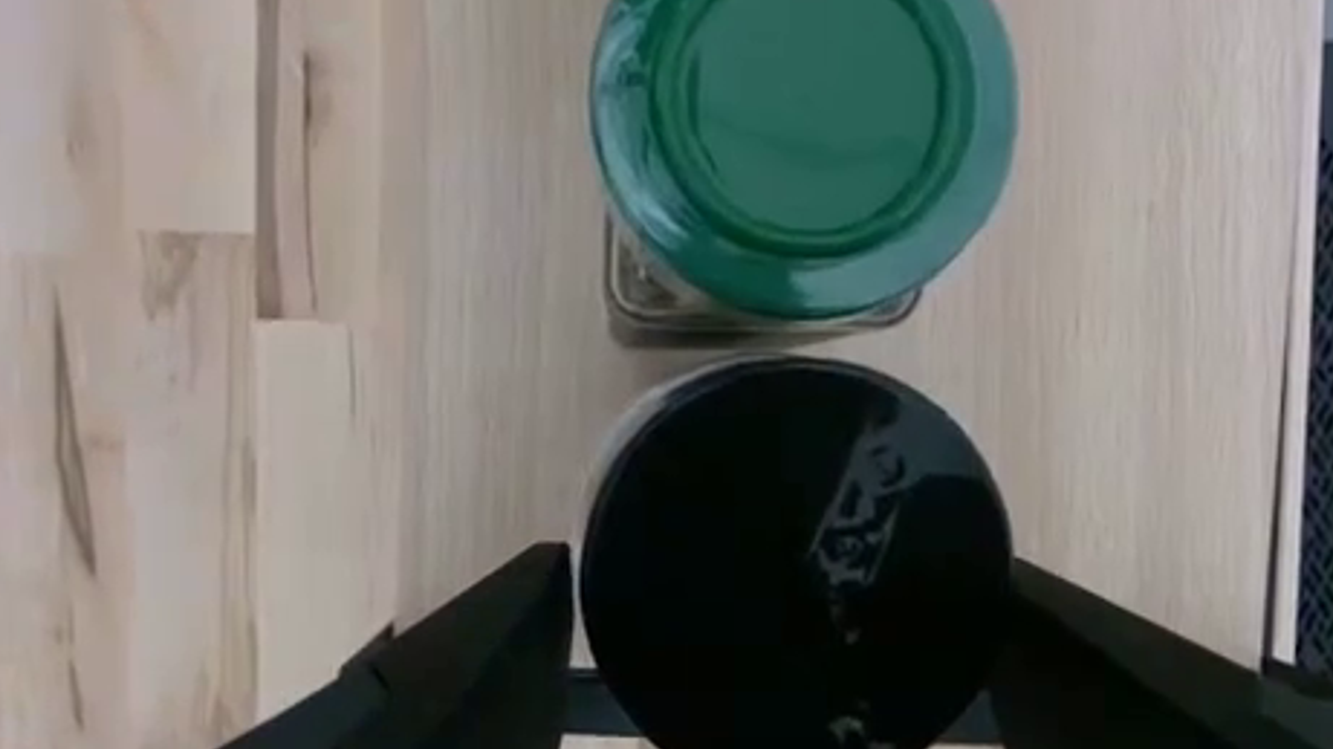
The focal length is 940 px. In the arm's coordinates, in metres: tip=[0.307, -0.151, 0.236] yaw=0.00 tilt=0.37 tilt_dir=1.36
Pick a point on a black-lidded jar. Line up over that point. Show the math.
Black-lidded jar: at (796, 568)
Going straight down, the gripper lands at: (781, 594)
Error right in the image ≈ -0.002 m
Error up in the image ≈ 0.005 m
Image right, in the arm's axes = (cos(yaw), sin(yaw)) = (cos(0.00), sin(0.00)) = (1.000, 0.000)
Image up, in the arm's axes = (-sin(yaw), cos(yaw)) = (0.000, 1.000)
Move = error right · image right + error up · image up = -0.002 · (1.000, 0.000) + 0.005 · (0.000, 1.000) = (-0.002, 0.005) m
Goal = tip + move = (0.307, -0.151) + (-0.002, 0.005) = (0.305, -0.146) m
Distance to move = √((-0.002)² + 0.005²) = 0.005 m
Lined up before the move (within 0.02 m)? 0.005 < 0.02, so yes
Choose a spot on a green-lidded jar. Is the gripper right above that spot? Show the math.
Green-lidded jar: at (805, 99)
Going straight down, the gripper lands at: (781, 594)
Error right in the image ≈ 0.000 m
Error up in the image ≈ 0.053 m
Image right, in the arm's axes = (cos(yaw), sin(yaw)) = (cos(0.00), sin(0.00)) = (1.000, 0.000)
Image up, in the arm's axes = (-sin(yaw), cos(yaw)) = (0.000, 1.000)
Move = error right · image right + error up · image up = 0.000 · (1.000, 0.000) + 0.053 · (0.000, 1.000) = (0.000, 0.053) m
Goal = tip + move = (0.307, -0.151) + (0.000, 0.053) = (0.307, -0.098) m
Distance to move = √(0.000² + 0.053²) = 0.053 m
Lined up (within 0.02 m)? 0.053 ≥ 0.02, so no
